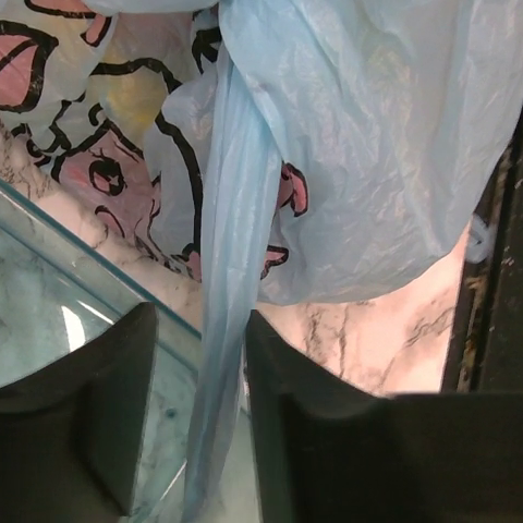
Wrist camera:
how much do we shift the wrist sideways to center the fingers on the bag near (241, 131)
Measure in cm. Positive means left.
-1.4
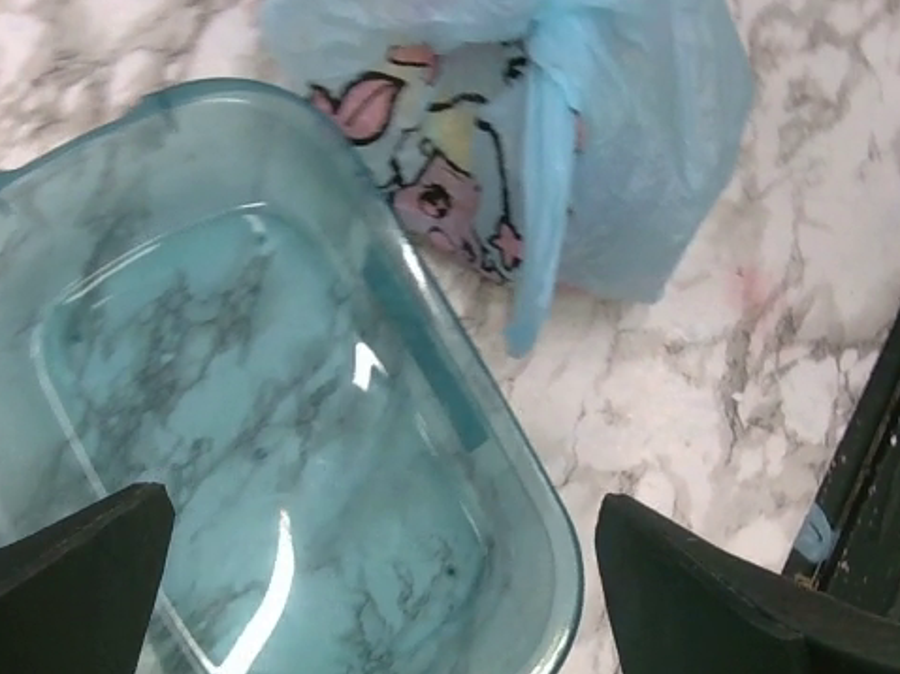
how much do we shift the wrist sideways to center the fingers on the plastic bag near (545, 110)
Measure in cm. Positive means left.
-7.2
